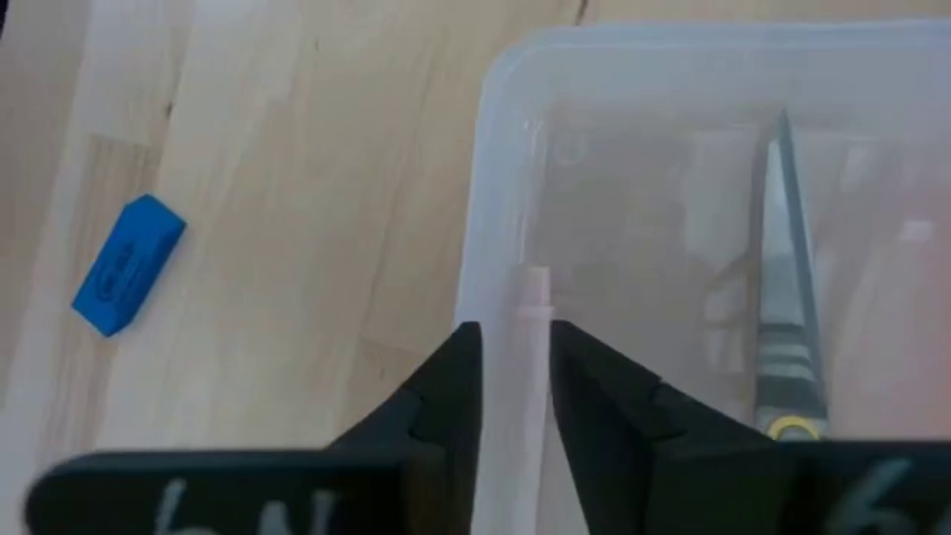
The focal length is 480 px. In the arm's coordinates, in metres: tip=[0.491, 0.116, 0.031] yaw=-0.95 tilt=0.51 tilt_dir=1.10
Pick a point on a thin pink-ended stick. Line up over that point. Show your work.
Thin pink-ended stick: pixel (531, 297)
Spot straight below the gripper: (531, 342)
Offset right in the image ≈ 0.000 m
Offset up in the image ≈ 0.012 m
Image right, in the arm's axes = (cos(yaw), sin(yaw)) = (cos(-0.95), sin(-0.95)) = (0.582, -0.813)
Image up, in the arm's axes = (-sin(yaw), cos(yaw)) = (0.813, 0.582)
Move = offset right * image right + offset up * image up = 0.000 * (0.582, -0.813) + 0.012 * (0.813, 0.582) = (0.010, 0.007) m
Target = tip + move = (0.491, 0.116) + (0.010, 0.007) = (0.501, 0.123) m
Length of the move = sqrt(0.010^2 + 0.007^2) = 0.012 m
Lined up already (within 0.02 m)? 0.012 < 0.02, so yes
